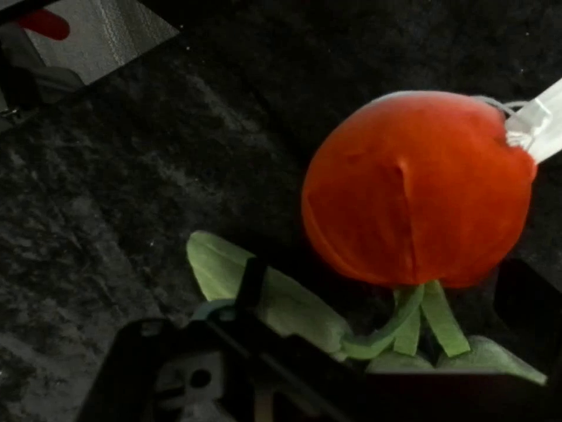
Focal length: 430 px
How far back from the lens is the red stuffed toy located at 418,193? I need it in m. 0.142 m
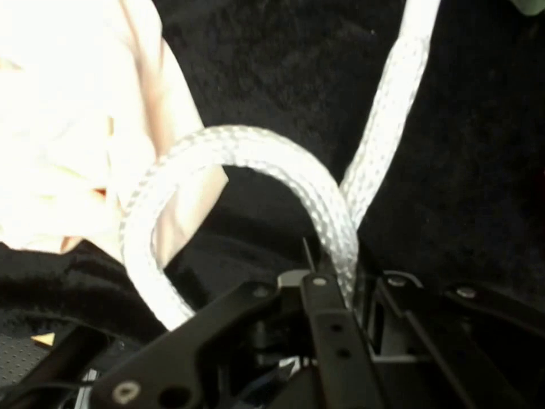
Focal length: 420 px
How far back from the lens is the point at 238,219? I need it in m. 0.310 m
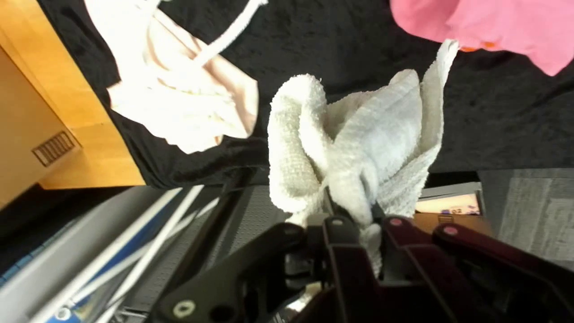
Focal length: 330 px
How far back from the lens is the point at 481,212? I need it in m. 0.939 m
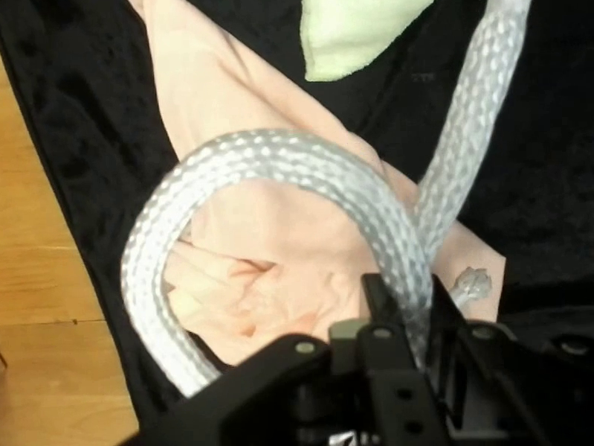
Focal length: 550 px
How far back from the lens is the point at 430,354? I need it in m. 0.154 m
